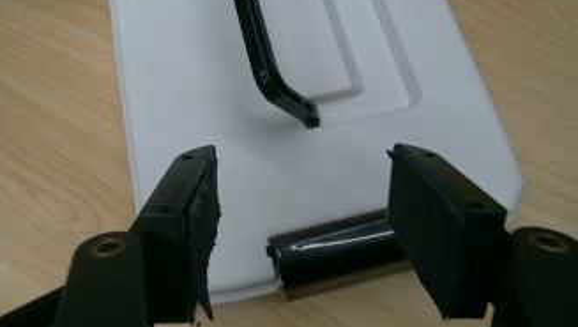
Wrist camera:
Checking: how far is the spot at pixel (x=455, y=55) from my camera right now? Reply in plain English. The distance between the camera and the spot at pixel (x=455, y=55) comes out to 19.3 cm.
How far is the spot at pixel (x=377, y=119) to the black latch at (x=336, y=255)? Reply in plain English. Straight-line distance, the spot at pixel (x=377, y=119) to the black latch at (x=336, y=255): 6.7 cm.
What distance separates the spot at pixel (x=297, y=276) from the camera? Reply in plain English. The depth of the spot at pixel (x=297, y=276) is 15.6 cm.
